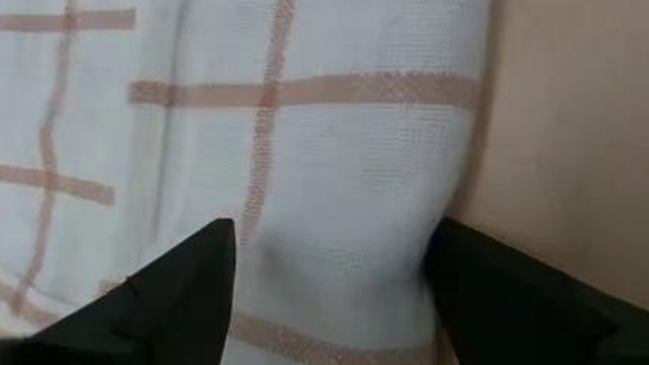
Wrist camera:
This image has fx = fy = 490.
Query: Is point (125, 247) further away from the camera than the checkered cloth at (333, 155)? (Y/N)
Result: Y
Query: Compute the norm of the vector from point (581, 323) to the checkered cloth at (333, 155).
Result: Around 5.6cm.
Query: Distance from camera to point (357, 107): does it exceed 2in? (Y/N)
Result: Y
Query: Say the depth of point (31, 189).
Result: Looks like 16.7cm.
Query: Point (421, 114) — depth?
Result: That's 9.9cm.
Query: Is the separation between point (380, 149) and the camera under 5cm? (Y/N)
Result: N
